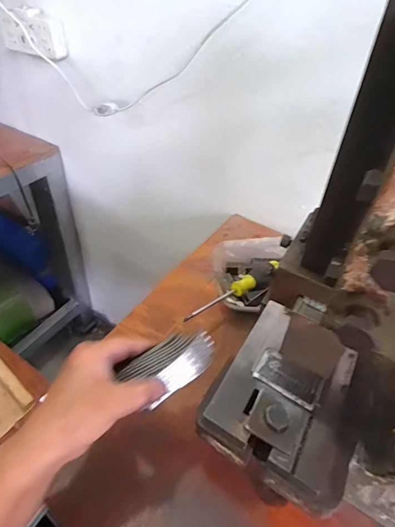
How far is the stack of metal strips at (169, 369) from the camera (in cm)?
30.4
